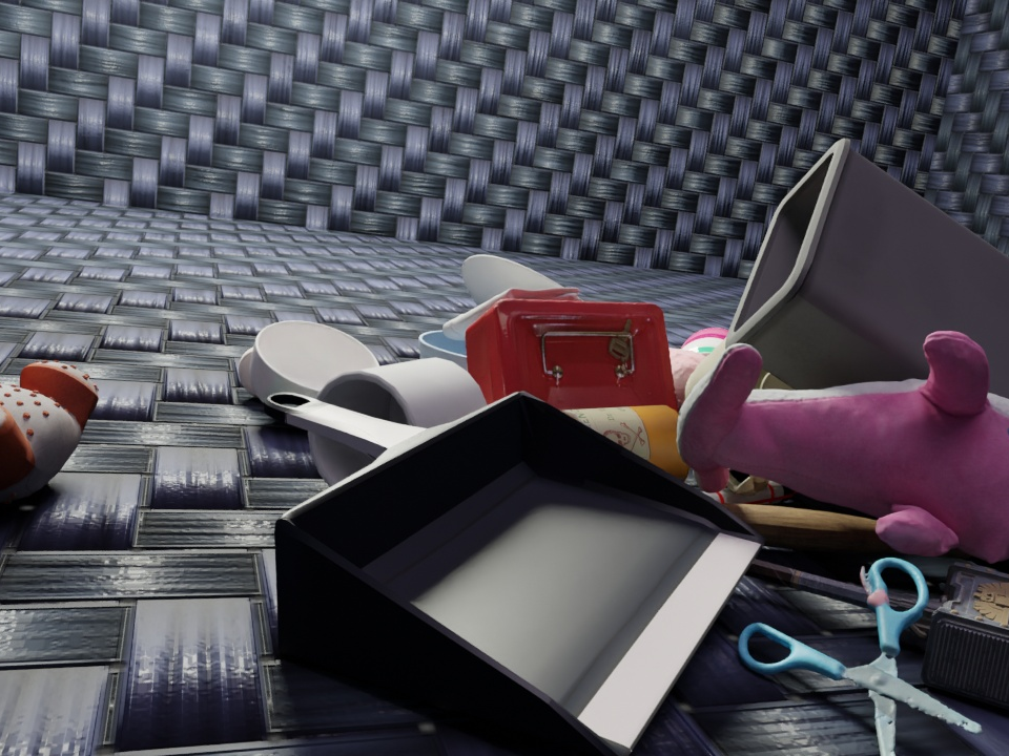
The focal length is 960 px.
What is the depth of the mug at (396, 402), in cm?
68.0
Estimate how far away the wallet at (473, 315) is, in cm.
84.5
